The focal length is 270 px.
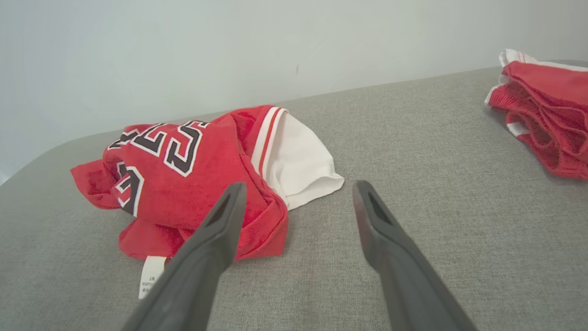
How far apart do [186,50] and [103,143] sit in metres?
0.26

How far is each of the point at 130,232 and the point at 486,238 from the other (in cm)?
27.7

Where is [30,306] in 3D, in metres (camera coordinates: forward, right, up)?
(0.240, -0.247, -0.132)

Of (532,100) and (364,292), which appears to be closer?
(364,292)

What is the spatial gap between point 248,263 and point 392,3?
1.654ft

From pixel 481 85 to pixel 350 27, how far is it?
10.81 inches

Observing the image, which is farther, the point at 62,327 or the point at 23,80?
the point at 23,80

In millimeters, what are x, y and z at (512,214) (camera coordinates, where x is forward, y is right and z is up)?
(181, 161, -36)

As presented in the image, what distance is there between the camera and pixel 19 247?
0.31 m

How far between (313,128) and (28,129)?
94.3cm

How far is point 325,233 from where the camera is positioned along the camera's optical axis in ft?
0.69

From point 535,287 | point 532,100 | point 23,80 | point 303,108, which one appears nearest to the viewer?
point 535,287

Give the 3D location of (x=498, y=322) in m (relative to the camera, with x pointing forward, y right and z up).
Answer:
(0.137, 0.117, -0.090)

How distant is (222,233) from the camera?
8.3cm

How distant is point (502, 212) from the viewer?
0.18 meters

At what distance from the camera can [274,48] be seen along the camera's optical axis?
22.05 inches

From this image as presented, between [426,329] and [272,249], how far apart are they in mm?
154

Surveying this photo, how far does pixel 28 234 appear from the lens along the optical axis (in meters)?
0.32

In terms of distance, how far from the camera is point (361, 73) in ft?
1.83

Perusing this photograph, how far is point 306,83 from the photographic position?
59.0 centimetres

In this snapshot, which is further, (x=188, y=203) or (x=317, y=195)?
(x=317, y=195)

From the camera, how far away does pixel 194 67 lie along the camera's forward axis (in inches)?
24.12

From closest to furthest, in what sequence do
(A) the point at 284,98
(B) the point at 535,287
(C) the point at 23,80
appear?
(B) the point at 535,287, (A) the point at 284,98, (C) the point at 23,80
